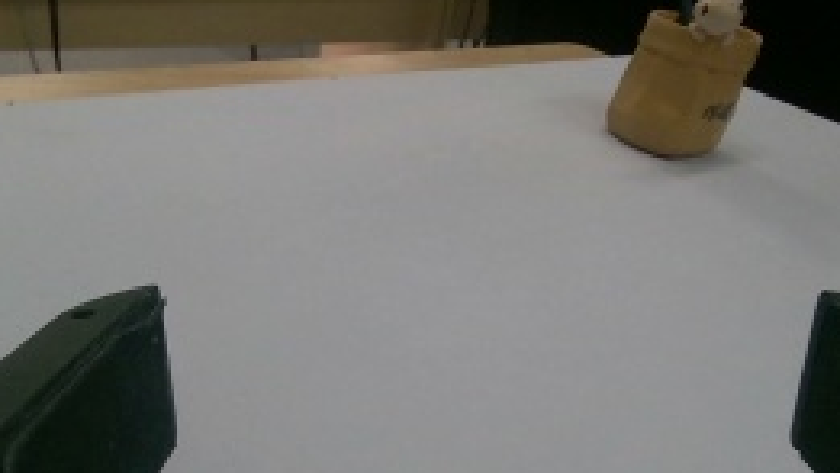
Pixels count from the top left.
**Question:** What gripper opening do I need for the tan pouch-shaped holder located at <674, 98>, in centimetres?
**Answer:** 7.3 centimetres wide.

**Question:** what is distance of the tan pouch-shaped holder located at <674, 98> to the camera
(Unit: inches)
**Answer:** Approximately 17.1 inches.

